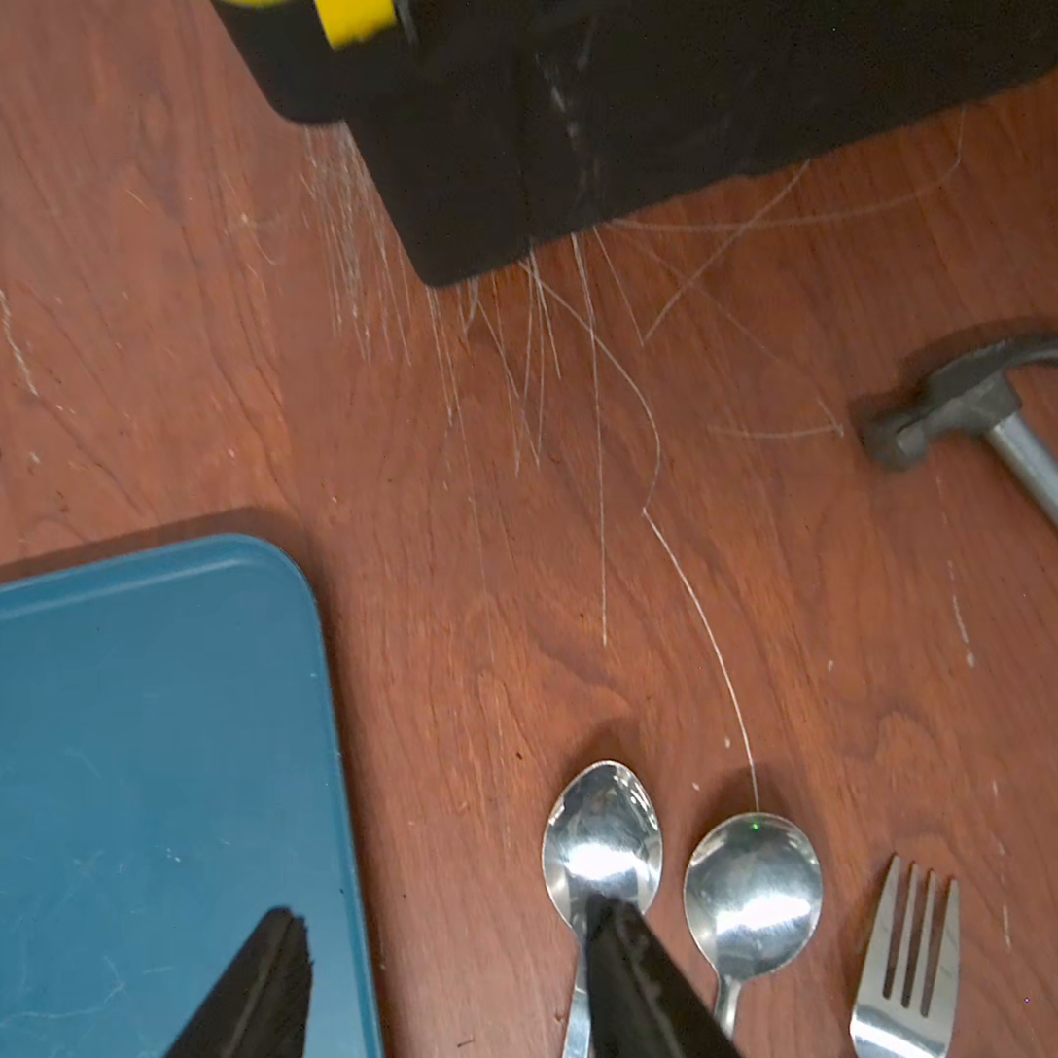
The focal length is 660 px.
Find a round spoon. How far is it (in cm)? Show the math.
Location: (754, 872)
Edge pixels: (694, 937), (821, 900)
Size in pixels = √((821 - 694)² + (937 - 900)²) = 132 px
Actual size ≈ 3.7 cm
Distance = focal length · actual size / size in pixels = 660 · 3.7 / 132 = 18.5 cm
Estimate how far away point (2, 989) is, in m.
0.24
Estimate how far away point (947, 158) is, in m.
0.22
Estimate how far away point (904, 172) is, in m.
0.22
